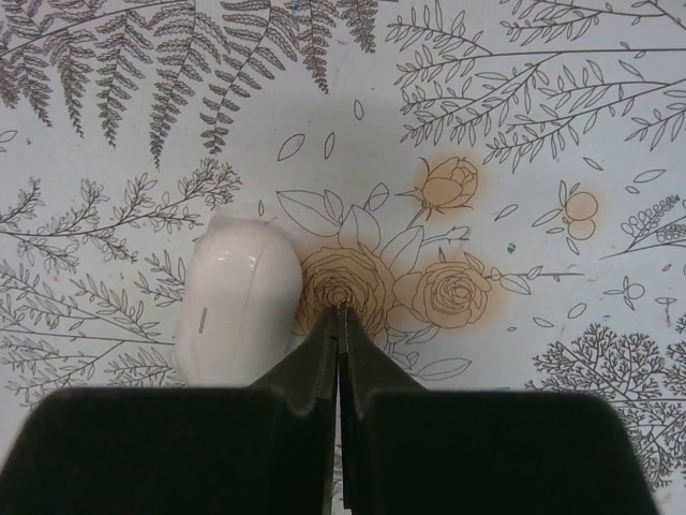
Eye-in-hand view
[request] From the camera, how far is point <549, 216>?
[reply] 14.2 centimeters
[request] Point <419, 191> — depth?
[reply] 14.5 centimeters
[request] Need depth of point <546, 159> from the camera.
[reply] 13.7 centimeters
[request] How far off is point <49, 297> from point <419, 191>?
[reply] 15.7 centimeters
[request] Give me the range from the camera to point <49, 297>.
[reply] 17.5 centimeters
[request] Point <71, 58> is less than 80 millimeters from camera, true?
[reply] no
